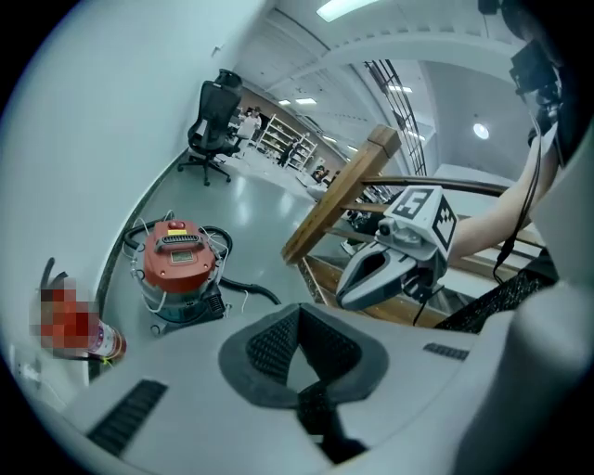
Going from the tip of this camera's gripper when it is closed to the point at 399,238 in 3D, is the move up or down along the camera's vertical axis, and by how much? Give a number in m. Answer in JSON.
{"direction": "up", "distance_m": 0.049}

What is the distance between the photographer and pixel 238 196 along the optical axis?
1.631 meters

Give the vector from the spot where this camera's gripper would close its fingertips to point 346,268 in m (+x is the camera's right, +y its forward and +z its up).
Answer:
(0.068, 0.096, 0.003)

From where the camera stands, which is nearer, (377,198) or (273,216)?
(273,216)

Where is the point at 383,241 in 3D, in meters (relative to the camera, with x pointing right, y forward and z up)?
(0.131, 0.194, -0.009)

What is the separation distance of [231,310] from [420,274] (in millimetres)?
847

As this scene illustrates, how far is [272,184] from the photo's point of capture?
273.3 cm

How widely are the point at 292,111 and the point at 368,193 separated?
14.215 feet

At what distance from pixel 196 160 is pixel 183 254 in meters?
1.731

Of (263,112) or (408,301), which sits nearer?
(408,301)

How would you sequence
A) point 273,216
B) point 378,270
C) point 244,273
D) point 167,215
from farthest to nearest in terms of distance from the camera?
point 273,216
point 244,273
point 167,215
point 378,270

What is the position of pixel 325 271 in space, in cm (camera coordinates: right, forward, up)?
(22.3, 109.0, -28.4)

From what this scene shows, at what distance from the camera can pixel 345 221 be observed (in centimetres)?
392.8

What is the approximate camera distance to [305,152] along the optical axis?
5.032 metres

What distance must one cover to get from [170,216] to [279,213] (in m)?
1.433

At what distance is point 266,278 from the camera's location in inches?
39.67

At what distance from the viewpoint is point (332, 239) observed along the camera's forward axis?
2.457 meters

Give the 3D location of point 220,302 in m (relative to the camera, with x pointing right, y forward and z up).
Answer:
(-0.227, 0.360, -0.198)

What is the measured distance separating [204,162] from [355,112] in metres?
3.848

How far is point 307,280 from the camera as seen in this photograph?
3.912 feet

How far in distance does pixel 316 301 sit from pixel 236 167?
97.12 inches

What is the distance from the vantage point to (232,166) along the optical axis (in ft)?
7.183

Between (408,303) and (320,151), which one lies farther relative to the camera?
(320,151)

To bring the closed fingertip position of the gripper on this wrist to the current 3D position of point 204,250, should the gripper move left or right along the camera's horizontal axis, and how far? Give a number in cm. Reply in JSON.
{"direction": "left", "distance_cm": 30.1}

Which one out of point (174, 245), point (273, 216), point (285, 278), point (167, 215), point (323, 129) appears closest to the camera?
point (174, 245)

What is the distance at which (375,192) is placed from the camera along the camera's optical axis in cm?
423.8

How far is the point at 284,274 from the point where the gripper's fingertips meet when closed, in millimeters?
1080
